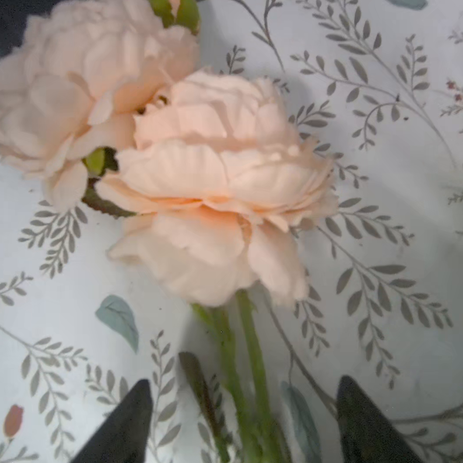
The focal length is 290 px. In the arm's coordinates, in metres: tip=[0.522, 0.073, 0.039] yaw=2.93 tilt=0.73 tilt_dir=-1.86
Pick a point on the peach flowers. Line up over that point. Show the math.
Peach flowers: at (212, 191)
Spot straight below the gripper: (236, 381)
Offset right in the picture ≈ -0.009 m
Offset up in the picture ≈ 0.052 m
Picture right, in the arm's axes = (cos(yaw), sin(yaw)) = (cos(2.93), sin(2.93)) = (-0.978, 0.210)
Picture up, in the arm's axes = (-sin(yaw), cos(yaw)) = (-0.210, -0.978)
Move = offset right × picture right + offset up × picture up = -0.009 × (-0.978, 0.210) + 0.052 × (-0.210, -0.978) = (-0.002, -0.053) m
New position = tip + move = (0.522, 0.073) + (-0.002, -0.053) = (0.520, 0.020) m
Distance to move = √((-0.002)² + (-0.053)²) = 0.053 m
Already lined up (within 0.02 m)? 0.053 ≥ 0.02, so no
